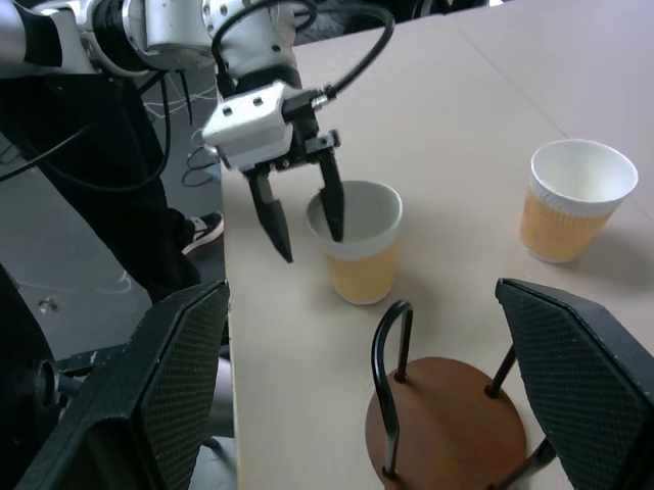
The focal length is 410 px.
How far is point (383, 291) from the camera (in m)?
0.340
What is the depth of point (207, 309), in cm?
8.8
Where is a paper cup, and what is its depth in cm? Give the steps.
Location: (582, 179)
Endpoints: (532, 168), (603, 225)
Span in pixels = √((603 - 532)² + (225 - 168)²) = 91 px
Real span ≈ 6.8 cm
Depth = focal length · real span / span in pixels = 410 · 6.8 / 91 = 30.6 cm
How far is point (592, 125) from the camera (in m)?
0.458
